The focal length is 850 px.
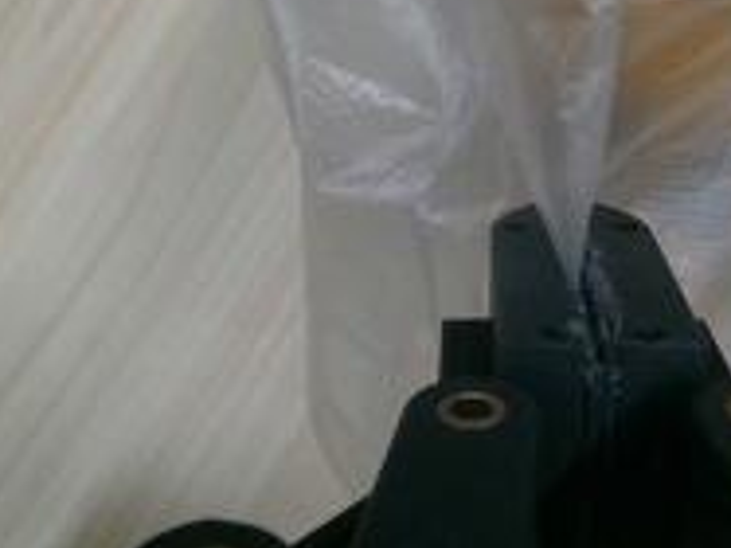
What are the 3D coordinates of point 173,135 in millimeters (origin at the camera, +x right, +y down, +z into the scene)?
(-57, -42, 264)

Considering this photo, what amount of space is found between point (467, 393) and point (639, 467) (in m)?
0.020

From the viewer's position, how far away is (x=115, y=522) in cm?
24.7

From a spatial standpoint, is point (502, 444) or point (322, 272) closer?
point (502, 444)

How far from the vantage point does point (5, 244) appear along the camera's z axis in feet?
0.878

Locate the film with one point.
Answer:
[580,123]

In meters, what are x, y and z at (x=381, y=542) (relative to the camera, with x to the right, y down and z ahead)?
(0.001, 0.018, 0.060)

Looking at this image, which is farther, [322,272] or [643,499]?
[322,272]

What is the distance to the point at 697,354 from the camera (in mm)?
79

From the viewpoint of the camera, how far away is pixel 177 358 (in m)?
0.251

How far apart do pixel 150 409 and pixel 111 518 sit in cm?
3.0

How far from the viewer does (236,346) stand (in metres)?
0.249

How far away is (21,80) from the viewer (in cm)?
27.7

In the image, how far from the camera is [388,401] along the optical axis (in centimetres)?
23.1

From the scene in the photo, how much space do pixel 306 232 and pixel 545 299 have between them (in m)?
0.162

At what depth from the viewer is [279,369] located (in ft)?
0.804

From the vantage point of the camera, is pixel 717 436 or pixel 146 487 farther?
pixel 146 487

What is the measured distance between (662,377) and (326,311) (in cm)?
16.7
